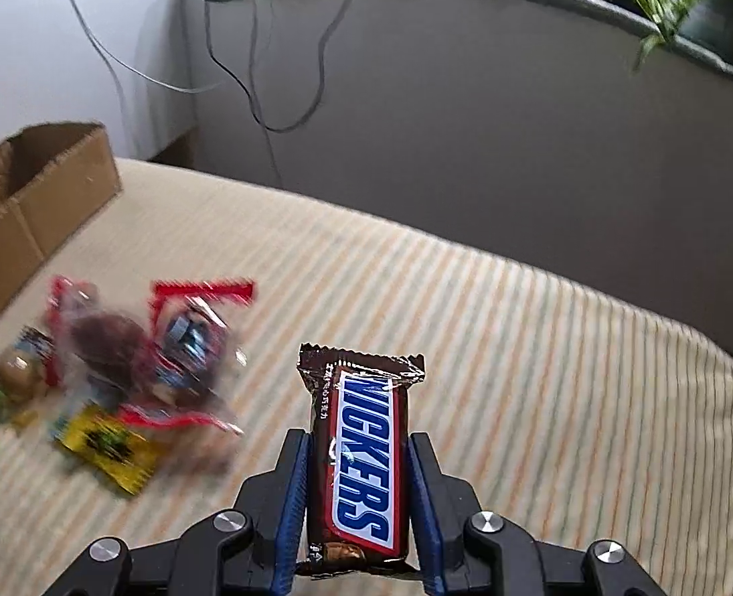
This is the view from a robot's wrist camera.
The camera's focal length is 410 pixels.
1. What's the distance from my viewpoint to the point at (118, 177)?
~29.5 cm.
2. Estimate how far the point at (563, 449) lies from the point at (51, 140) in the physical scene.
~47.7 cm.
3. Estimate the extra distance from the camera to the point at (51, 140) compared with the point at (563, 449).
~11.7 cm.
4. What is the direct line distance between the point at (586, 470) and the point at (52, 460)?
~26.5 cm.
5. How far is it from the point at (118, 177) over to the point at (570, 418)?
~37.2 cm.
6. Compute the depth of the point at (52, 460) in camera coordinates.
~14.8 cm.
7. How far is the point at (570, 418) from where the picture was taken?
~18.6 cm.
